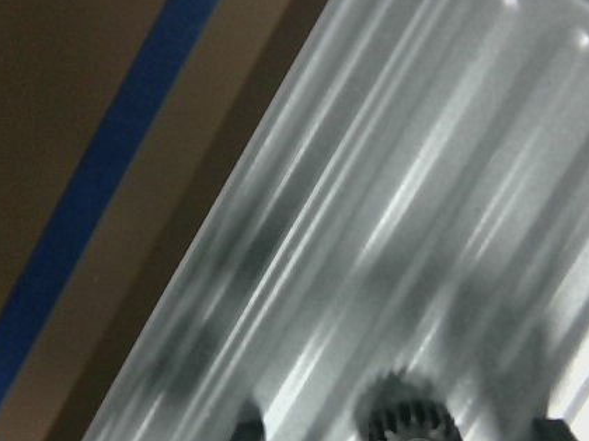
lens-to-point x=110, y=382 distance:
157 mm
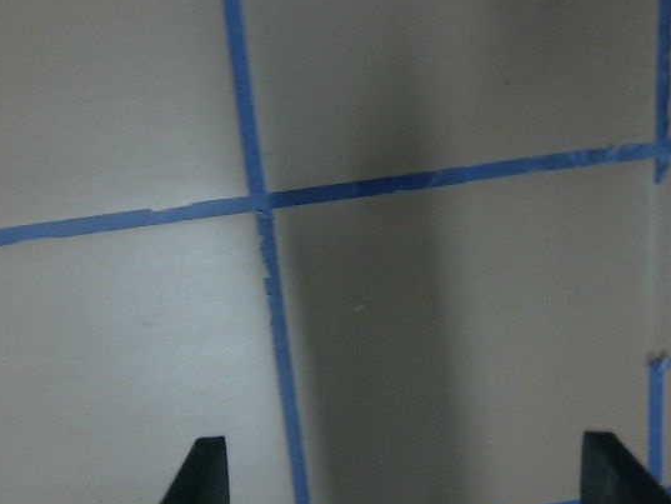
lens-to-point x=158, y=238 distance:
347 mm
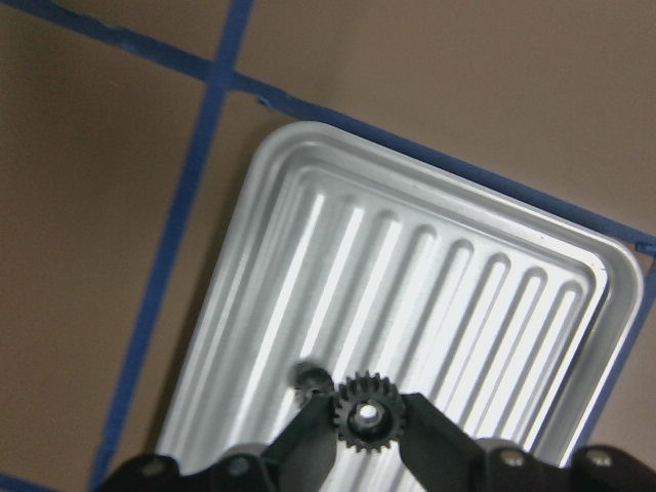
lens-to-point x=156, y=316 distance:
241 mm
